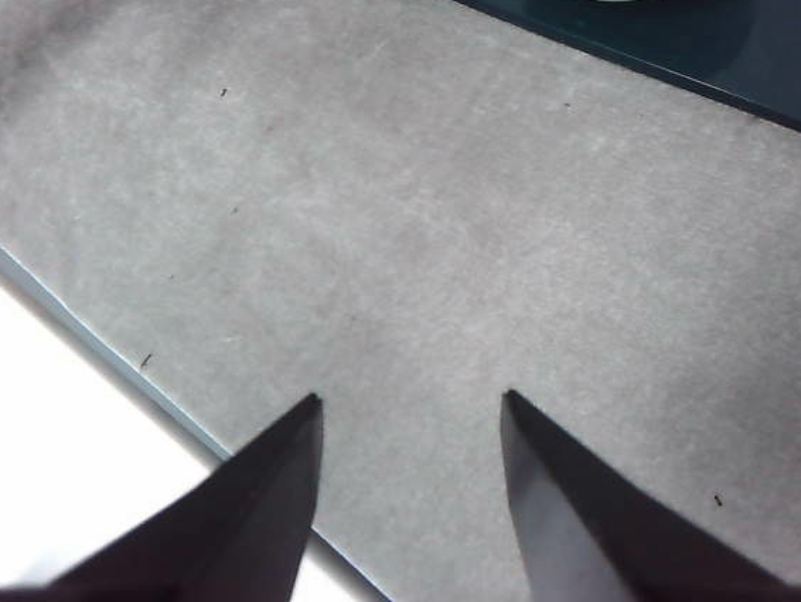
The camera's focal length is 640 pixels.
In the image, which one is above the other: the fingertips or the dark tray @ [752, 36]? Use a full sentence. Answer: The dark tray @ [752, 36] appears above the fingertips in the image.
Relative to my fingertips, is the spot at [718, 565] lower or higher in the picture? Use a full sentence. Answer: The spot at [718, 565] is lower in the picture.
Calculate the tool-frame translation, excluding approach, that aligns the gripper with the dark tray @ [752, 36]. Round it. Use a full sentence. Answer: Aligning the claw with the dark tray @ [752, 36] in the gripper's frame takes 0.15 meters right and 0.06 meters up.
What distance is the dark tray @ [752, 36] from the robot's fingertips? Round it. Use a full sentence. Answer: The distance separating the dark tray @ [752, 36] from the fingertips is 0.25 meters.
